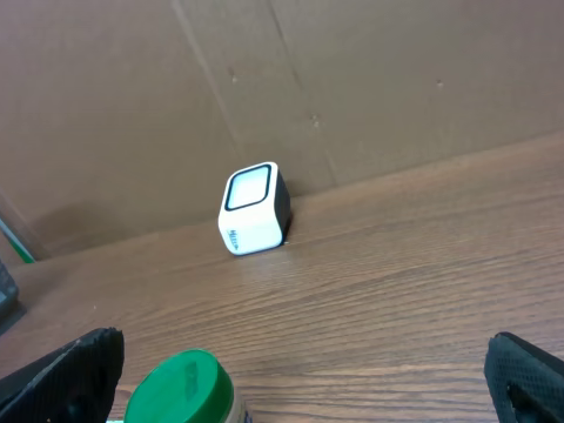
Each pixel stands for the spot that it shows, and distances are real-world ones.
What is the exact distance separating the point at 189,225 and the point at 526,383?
0.722 metres

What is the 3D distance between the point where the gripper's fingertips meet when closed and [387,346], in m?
0.248

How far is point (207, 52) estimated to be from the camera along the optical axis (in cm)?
59.6

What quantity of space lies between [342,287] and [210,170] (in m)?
0.391

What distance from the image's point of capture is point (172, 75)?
63.4 cm

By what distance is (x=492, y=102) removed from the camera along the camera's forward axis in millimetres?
515

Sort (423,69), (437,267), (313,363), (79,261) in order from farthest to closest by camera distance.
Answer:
1. (79,261)
2. (423,69)
3. (437,267)
4. (313,363)

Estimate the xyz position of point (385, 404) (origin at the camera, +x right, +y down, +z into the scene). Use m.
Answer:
(0.075, 0.140, 0.271)

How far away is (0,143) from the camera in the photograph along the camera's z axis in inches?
32.41

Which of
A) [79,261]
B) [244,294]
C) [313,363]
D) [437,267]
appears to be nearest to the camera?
[313,363]

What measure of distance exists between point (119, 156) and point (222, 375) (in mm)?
609

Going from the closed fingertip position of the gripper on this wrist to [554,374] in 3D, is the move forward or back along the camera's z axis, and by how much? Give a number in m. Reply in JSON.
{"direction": "back", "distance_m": 0.027}

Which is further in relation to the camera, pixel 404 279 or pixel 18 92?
pixel 18 92

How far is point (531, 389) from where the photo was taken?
0.240 ft

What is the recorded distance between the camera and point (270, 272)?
492 millimetres

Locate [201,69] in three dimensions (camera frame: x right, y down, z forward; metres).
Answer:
(-0.127, -0.225, 0.613)

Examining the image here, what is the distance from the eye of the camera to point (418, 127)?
1.843 ft

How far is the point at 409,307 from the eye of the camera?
34.2 cm

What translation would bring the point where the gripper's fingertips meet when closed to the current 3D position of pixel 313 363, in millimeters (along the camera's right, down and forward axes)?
(22, 99, 238)

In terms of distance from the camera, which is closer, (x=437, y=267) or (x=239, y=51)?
(x=437, y=267)

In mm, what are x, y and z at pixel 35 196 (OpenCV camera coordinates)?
(-545, -33, 876)

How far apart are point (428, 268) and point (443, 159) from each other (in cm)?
26.1

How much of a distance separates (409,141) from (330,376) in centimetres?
39.2

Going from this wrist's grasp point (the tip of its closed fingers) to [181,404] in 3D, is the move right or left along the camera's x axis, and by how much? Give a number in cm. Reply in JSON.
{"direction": "left", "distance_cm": 6.7}

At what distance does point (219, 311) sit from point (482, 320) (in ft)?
0.949

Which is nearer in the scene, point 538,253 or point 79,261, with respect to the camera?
point 538,253

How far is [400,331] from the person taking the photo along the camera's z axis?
0.322 m
